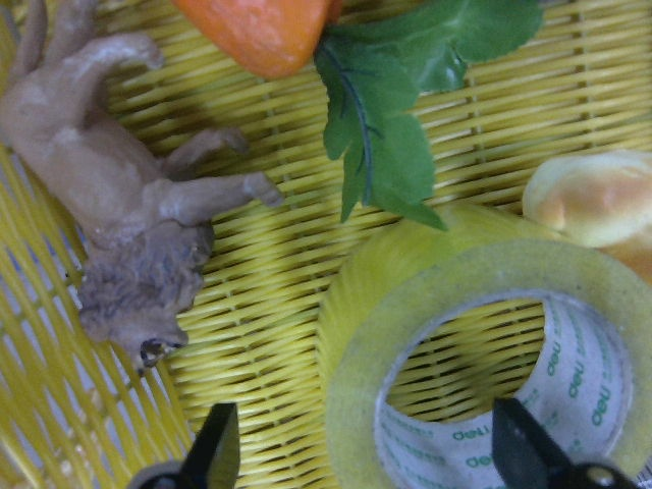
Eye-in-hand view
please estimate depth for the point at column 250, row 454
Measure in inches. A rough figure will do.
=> 8 in
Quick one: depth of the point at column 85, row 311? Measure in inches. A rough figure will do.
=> 6 in
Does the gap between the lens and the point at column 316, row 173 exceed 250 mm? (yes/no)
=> no
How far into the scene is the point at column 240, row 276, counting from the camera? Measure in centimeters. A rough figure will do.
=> 18 cm
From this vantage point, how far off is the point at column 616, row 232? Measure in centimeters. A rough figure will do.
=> 14 cm
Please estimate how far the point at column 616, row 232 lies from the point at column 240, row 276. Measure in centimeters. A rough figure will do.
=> 13 cm
